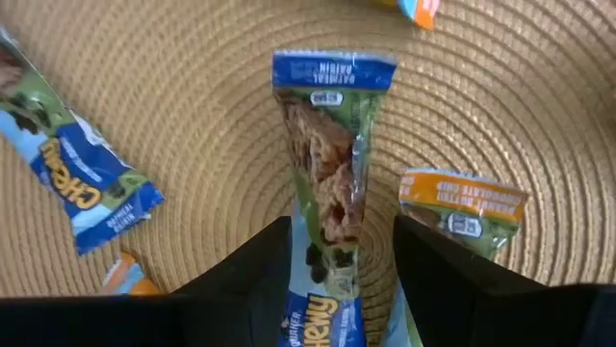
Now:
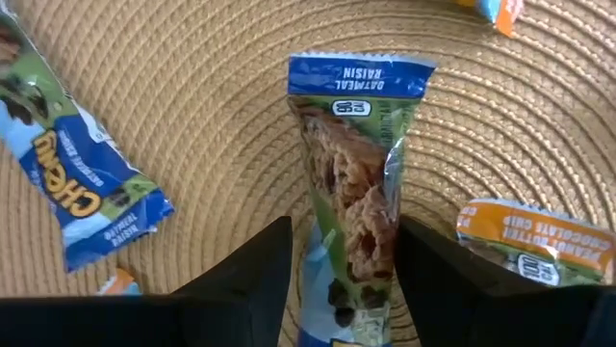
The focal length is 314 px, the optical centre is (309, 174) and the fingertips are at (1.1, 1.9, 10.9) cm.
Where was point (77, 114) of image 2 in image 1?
[75, 122]
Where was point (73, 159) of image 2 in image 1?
[74, 160]
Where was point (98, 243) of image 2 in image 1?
[102, 230]
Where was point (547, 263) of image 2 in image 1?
[472, 219]
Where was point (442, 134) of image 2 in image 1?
[385, 117]
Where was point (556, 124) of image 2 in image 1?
[480, 101]
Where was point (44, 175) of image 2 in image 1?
[52, 176]
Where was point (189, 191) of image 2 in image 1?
[175, 181]
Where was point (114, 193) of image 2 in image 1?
[111, 187]
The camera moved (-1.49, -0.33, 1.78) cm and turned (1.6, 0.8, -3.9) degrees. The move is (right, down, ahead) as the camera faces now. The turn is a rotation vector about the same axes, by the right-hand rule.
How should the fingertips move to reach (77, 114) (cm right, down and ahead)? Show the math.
Same point in image 1: (75, 122)
Lens distortion: small
With the camera's turn undone = (75, 122) rotated by (-1.6, -0.8, 3.9) degrees = (73, 114)
Disparity in x = 73 − 77 = -4 px, too small to triangulate
Depth ≈ 11.2 cm
Right of the camera = (x − centre x) × depth ÷ focal length = (77 − 309) × 11.2 ÷ 314 = -8.3 cm
Down from the camera = (y − centre y) × depth ÷ focal length = (114 − 174) × 11.2 ÷ 314 = -2.1 cm
From the fingertips = (right, down, depth) − fingertips = (-8.3, -2.1, 11.2) − (1.1, 1.9, 10.9) = (-9.4, -4.0, 0.3) cm
Between the fingers? no
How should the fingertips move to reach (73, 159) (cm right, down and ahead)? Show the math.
Same point in image 1: (74, 160)
Lens distortion: small
With the camera's turn undone = (74, 160) rotated by (-1.6, -0.8, 3.9) degrees = (69, 152)
Disparity in y = 152 − 159 = -7 px, too small to triangulate
Depth ≈ 11.2 cm
Right of the camera = (x − centre x) × depth ÷ focal length = (73 − 309) × 11.2 ÷ 314 = -8.4 cm
Down from the camera = (y − centre y) × depth ÷ focal length = (159 − 174) × 11.2 ÷ 314 = -0.5 cm
From the fingertips = (right, down, depth) − fingertips = (-8.4, -0.5, 11.2) − (1.1, 1.9, 10.9) = (-9.5, -2.4, 0.3) cm
Between the fingers? no
